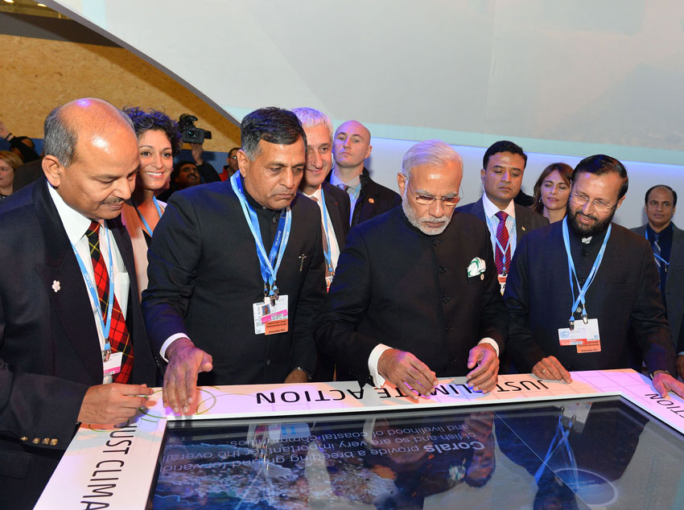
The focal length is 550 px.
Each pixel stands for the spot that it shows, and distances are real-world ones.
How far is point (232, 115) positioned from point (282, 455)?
157 inches

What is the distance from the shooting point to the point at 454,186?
220 centimetres

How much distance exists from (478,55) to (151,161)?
148 inches

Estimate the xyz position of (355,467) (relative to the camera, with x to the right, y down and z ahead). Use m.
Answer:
(0.03, 0.52, 1.34)

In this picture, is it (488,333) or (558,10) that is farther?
(558,10)

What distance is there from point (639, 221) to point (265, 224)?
20.2 ft

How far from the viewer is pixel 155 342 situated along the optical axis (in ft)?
6.15

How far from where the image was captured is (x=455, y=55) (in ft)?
17.6

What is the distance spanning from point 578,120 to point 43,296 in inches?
218

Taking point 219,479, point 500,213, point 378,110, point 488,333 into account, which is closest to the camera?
point 219,479

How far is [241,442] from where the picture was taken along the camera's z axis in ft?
4.78

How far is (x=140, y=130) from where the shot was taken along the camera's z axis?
2.87 m

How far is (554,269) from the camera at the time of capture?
2561mm

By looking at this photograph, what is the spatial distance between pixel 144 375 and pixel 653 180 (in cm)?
666

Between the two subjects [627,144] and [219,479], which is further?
[627,144]

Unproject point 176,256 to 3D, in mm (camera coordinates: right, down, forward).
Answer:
(-631, 5, 2109)

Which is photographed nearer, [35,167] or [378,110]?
[35,167]

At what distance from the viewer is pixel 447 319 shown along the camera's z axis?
229cm

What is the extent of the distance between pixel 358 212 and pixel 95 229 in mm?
2207

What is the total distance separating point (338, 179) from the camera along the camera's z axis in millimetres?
3967

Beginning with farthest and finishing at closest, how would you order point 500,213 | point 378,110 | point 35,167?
1. point 378,110
2. point 35,167
3. point 500,213

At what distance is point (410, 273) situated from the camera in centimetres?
230

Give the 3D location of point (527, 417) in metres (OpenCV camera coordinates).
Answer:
(0.58, 0.51, 1.72)
